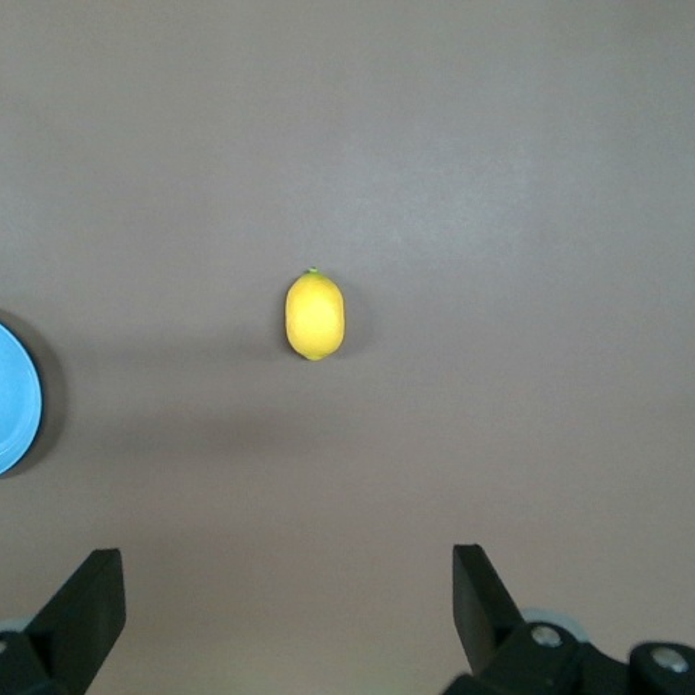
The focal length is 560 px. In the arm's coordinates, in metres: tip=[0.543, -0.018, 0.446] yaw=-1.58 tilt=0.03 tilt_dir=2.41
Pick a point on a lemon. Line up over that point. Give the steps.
Lemon: pixel (314, 312)
Where the gripper would land: (319, 354)
Error right in the image: about -0.003 m
Error up in the image: about 0.043 m
Image right, in the arm's axes = (cos(yaw), sin(yaw)) = (cos(-1.58), sin(-1.58)) = (-0.009, -1.000)
Image up, in the arm's axes = (-sin(yaw), cos(yaw)) = (1.000, -0.009)
Move = error right * image right + error up * image up = -0.003 * (-0.009, -1.000) + 0.043 * (1.000, -0.009) = (0.043, 0.003) m
New position = tip + move = (0.543, -0.018) + (0.043, 0.003) = (0.586, -0.015) m
Length of the move = sqrt(0.043^2 + 0.003^2) = 0.043 m
Lined up before the move (within 0.02 m)? 0.043 >= 0.02, so no
